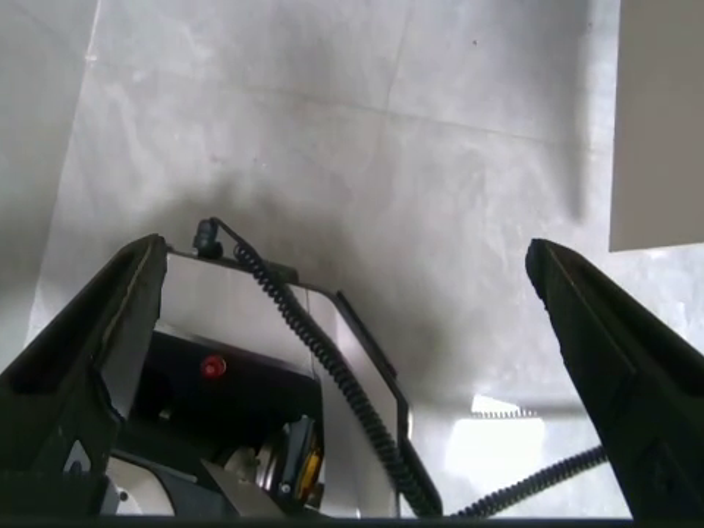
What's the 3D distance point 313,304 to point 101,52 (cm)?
68.8 centimeters
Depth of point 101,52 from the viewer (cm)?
85.9 centimeters
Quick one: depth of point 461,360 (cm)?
77.3 centimeters
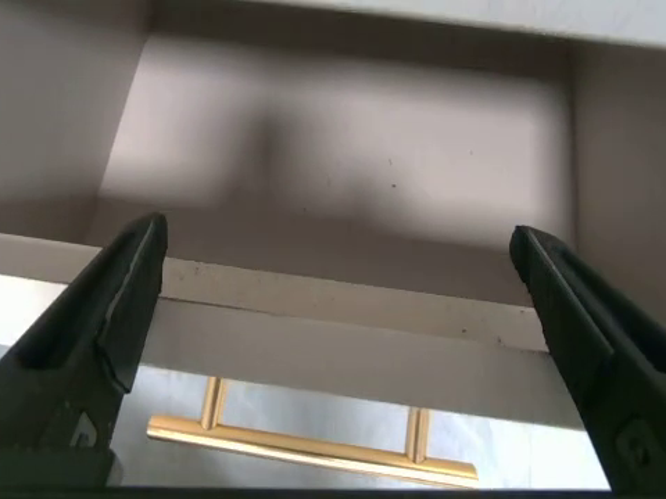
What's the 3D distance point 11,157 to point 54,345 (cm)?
17.4 centimeters
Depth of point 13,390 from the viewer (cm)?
7.3 centimeters
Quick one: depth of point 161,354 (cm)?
12.7 centimeters
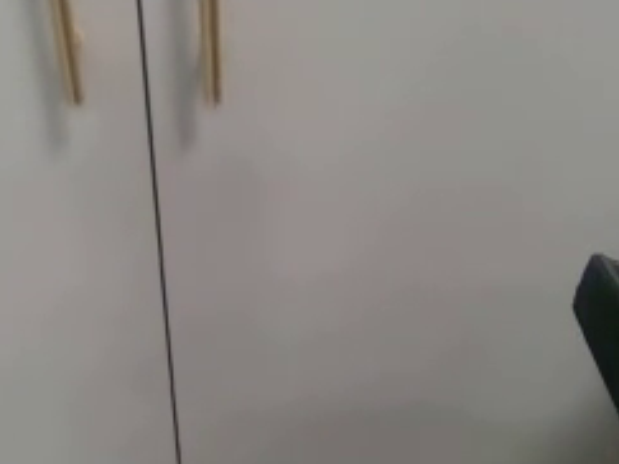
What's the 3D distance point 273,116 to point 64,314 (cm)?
22.3 centimeters
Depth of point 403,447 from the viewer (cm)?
74.3 centimeters
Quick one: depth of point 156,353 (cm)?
64.2 centimeters
